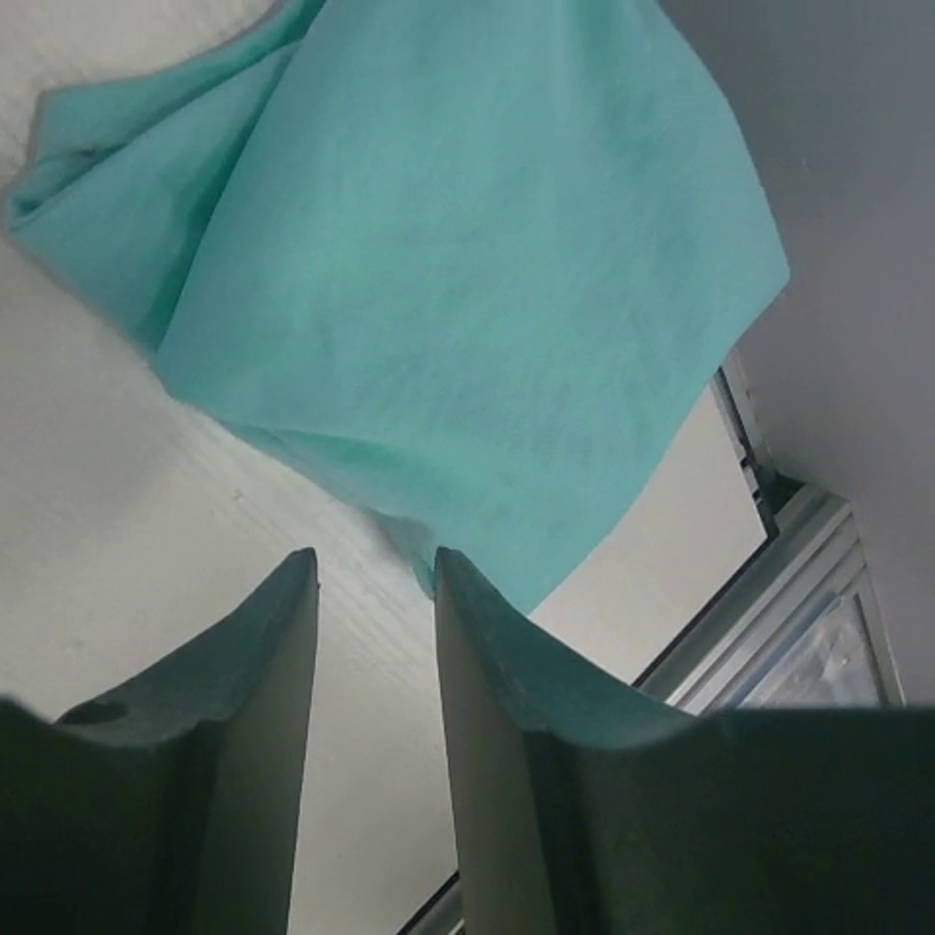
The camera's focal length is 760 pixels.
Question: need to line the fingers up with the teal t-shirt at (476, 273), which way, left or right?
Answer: For the teal t-shirt at (476, 273), it's right.

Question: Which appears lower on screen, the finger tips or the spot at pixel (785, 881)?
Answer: In the image, the spot at pixel (785, 881) appears lower than the finger tips.

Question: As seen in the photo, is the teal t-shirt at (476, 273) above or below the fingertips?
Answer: In the photo, the teal t-shirt at (476, 273) is above the fingertips.

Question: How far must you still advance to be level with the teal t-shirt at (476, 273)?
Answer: Approximately 10.1 centimeters.

